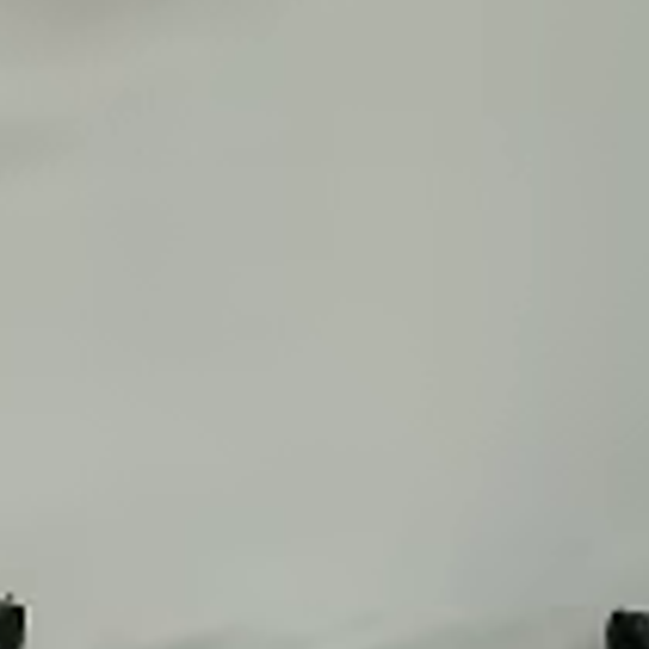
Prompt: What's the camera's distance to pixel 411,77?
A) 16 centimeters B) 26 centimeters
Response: B

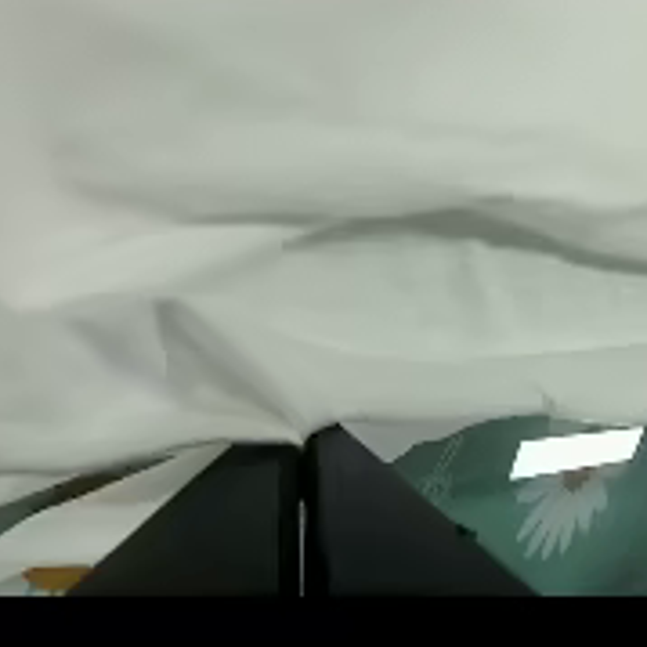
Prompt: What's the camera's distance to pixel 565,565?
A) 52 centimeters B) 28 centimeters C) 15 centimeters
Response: A

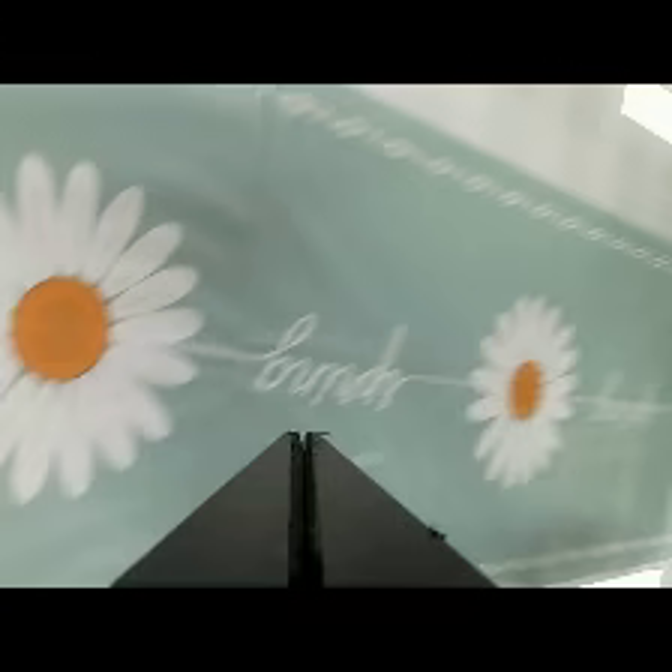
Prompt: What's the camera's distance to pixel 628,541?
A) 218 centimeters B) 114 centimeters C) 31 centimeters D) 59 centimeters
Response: D

